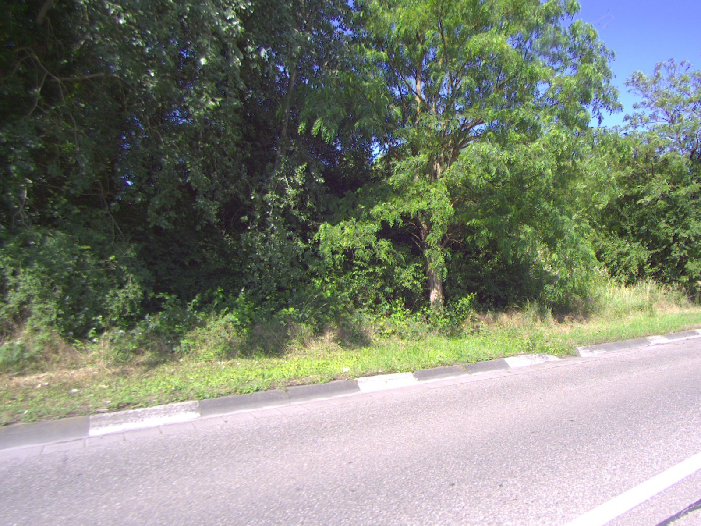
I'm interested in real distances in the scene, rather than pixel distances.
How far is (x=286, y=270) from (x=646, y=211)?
18.1m

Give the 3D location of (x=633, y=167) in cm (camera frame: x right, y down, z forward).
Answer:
(1353, -439, 1979)

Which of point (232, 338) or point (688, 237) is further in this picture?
point (688, 237)

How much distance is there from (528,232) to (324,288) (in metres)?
5.62

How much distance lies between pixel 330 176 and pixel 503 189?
730cm

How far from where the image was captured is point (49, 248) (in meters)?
7.66

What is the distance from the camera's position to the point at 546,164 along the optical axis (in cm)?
960

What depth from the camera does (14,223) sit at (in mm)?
8411

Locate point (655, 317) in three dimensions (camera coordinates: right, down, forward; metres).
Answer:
(9.06, 1.55, 12.22)

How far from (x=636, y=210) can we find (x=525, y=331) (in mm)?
14976

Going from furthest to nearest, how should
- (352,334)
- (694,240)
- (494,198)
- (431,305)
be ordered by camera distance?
(694,240) > (431,305) > (494,198) > (352,334)

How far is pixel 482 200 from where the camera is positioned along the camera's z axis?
39.9ft

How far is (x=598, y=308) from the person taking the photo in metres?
13.3

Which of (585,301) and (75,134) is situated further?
(585,301)

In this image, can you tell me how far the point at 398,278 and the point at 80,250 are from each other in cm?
747

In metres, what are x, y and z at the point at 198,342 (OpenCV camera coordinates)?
(-2.91, 1.46, 8.50)

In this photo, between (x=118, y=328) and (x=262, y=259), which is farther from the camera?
(x=262, y=259)

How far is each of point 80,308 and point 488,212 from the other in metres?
9.65

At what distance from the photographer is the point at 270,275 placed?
10.8 metres

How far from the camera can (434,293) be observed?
538 inches

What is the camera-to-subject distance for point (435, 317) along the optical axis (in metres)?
11.6

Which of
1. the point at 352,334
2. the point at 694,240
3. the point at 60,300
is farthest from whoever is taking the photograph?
the point at 694,240

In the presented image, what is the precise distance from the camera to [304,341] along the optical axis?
904 centimetres
